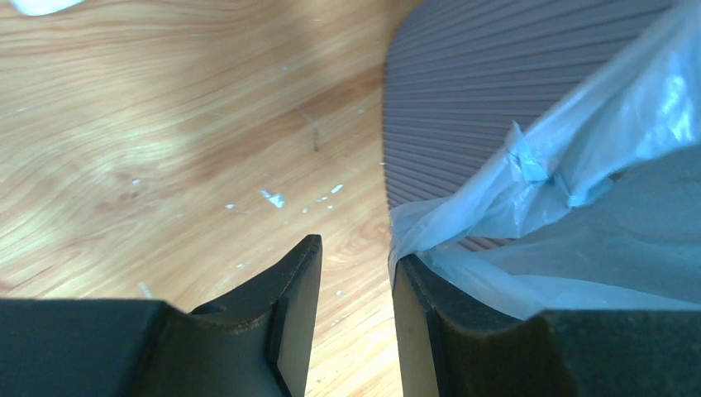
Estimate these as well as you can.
From the wrist camera view, how far is the trash bag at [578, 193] from the fingertips?
(A) 0.040 metres
(B) 0.083 metres

B

